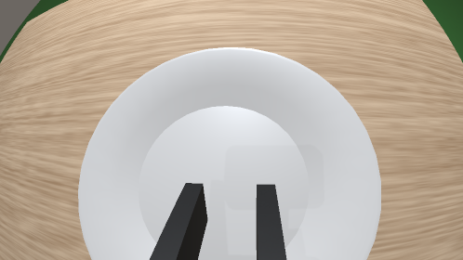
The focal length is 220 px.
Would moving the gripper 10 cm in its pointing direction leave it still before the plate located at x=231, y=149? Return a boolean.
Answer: False
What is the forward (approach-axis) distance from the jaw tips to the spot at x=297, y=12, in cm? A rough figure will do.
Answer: Only counting the approach direction, the spot at x=297, y=12 is forward of the fingertip plane by 16 cm.
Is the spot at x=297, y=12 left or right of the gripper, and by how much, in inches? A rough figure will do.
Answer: The left/right displacement of the spot at x=297, y=12 relative to the tool tip is 2 in right.
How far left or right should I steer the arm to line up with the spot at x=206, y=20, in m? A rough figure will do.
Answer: In the left-right direction, the spot at x=206, y=20 is displaced from the claw by 0.04 m left.
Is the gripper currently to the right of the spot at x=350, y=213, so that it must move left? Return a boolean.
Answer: False
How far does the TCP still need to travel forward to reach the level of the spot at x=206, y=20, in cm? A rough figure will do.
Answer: The fingertips would come level with the spot at x=206, y=20 after a forward move of 16 cm.
